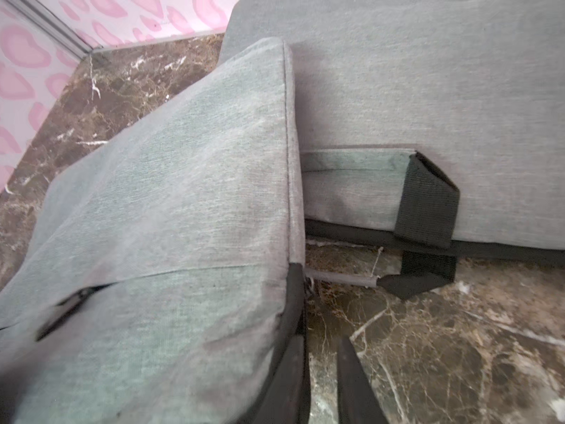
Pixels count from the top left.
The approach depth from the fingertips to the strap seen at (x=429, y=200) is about 91 millimetres.
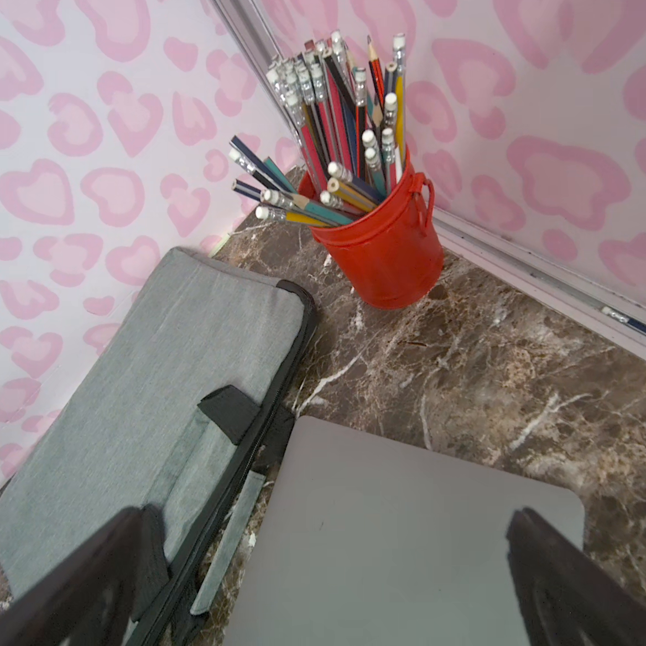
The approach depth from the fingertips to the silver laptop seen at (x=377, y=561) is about 95 millimetres.
